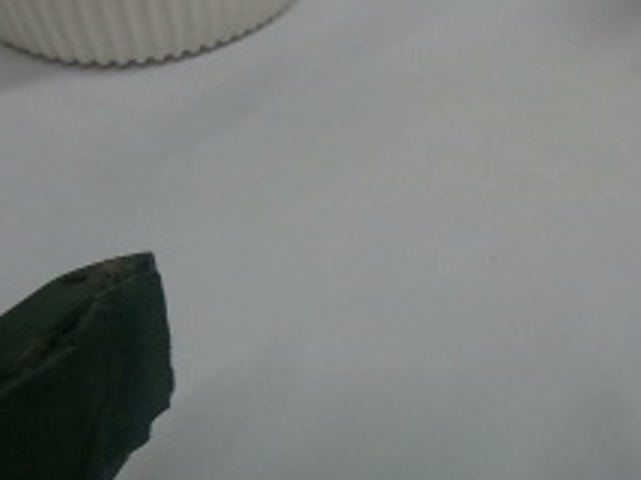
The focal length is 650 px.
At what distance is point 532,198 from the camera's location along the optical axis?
21.4 cm

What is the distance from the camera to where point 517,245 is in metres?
0.198

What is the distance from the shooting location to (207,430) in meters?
0.160

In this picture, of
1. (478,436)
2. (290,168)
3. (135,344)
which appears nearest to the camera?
(135,344)

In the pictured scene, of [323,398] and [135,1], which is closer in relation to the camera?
[323,398]

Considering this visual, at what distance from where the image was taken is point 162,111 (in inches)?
10.12

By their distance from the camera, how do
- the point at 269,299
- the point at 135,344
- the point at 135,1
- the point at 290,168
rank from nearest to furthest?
the point at 135,344, the point at 269,299, the point at 290,168, the point at 135,1

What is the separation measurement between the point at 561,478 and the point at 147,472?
0.096 metres

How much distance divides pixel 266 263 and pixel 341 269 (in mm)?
22

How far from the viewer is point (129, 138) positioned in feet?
0.804

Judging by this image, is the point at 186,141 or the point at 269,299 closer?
the point at 269,299

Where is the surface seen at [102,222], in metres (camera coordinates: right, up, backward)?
(-0.066, 0.005, -0.214)

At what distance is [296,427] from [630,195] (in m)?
0.141

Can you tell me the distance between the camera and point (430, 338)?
0.574 feet

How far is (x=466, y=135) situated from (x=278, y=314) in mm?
106

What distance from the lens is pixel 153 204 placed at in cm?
21.9

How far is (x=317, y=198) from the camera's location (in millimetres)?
218

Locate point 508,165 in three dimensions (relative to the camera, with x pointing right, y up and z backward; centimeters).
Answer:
(6.8, 2.7, -22.8)

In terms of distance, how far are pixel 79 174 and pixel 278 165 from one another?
2.58 inches

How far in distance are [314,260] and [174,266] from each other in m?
0.041

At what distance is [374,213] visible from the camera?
212 millimetres

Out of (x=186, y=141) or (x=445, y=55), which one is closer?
(x=186, y=141)

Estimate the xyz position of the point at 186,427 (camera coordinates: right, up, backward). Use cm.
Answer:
(-3.1, -4.5, -16.0)
